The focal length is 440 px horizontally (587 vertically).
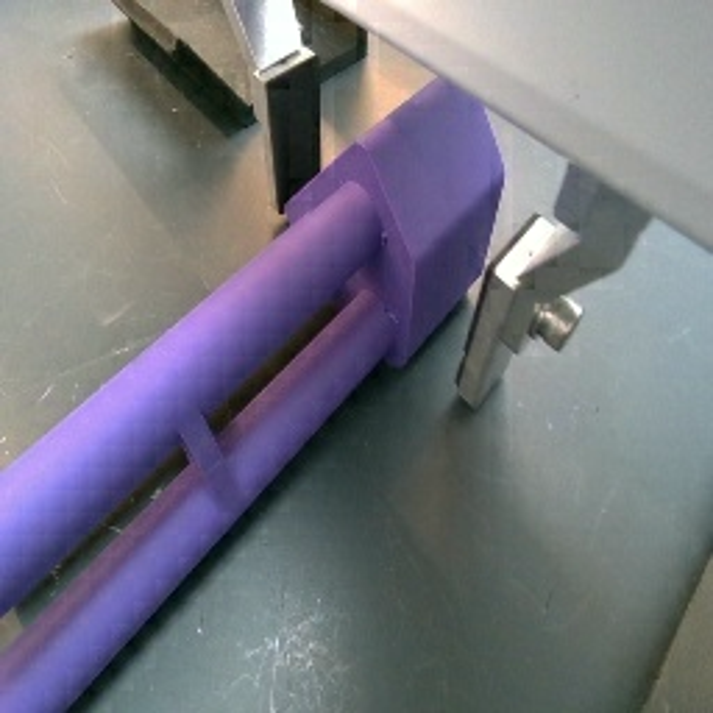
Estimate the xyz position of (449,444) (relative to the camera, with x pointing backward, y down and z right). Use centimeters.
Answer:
(-12.7, 1.9, 3.0)

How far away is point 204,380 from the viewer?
0.294 feet

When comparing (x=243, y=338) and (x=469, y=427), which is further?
(x=469, y=427)

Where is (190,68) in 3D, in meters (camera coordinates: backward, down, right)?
(-0.174, -0.088, -0.063)

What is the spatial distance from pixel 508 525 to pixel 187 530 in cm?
8.1

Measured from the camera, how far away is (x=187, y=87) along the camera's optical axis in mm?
220

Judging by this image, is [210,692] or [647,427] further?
[647,427]

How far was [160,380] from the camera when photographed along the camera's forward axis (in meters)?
0.086

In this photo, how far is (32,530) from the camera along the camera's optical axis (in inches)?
2.95

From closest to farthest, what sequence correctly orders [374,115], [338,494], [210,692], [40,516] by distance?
[40,516] → [210,692] → [338,494] → [374,115]

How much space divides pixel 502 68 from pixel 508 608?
90 millimetres

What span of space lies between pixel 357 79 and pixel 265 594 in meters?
0.194

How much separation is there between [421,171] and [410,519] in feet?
0.223

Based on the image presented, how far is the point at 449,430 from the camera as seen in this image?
0.129 meters

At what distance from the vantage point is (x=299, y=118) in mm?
155

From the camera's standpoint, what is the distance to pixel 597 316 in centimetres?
15.0

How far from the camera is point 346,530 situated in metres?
0.115

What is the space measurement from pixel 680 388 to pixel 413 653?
10.7 cm

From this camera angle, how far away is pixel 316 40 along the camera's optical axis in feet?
0.746

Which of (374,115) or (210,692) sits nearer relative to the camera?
(210,692)

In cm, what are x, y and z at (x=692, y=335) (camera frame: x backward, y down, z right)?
(-14.7, -0.6, 11.7)

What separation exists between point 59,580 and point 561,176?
8.22 inches

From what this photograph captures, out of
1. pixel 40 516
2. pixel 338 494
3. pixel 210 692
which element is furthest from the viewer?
pixel 338 494
